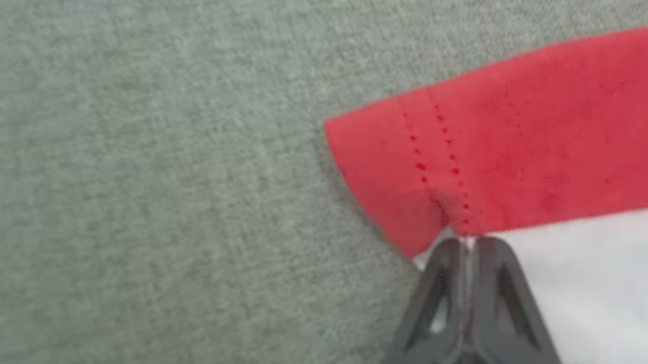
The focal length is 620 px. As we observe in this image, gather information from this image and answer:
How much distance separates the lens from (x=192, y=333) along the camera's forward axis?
93 mm

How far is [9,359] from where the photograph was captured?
3.63 inches

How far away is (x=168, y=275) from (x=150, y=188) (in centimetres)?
1.4

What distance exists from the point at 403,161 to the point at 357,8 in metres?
0.033

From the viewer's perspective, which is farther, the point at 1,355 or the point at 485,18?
the point at 485,18

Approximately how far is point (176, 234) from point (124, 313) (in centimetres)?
1.3

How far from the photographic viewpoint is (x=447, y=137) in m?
0.102

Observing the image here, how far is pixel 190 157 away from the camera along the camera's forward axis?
0.103 m

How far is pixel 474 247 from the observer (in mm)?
92

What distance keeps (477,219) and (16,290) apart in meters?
0.067

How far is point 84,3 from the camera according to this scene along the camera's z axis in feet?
0.370

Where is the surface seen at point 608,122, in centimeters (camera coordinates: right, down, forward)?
(5.1, -1.1, 10.4)

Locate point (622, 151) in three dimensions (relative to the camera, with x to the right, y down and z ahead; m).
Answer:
(0.053, -0.006, 0.103)

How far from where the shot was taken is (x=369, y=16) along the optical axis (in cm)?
11.4

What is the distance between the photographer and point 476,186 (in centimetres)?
9.9

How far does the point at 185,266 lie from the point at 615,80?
80 mm

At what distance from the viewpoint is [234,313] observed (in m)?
0.094

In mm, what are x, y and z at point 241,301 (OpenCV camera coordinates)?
(-12, 18, 95)

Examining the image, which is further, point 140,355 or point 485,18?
point 485,18
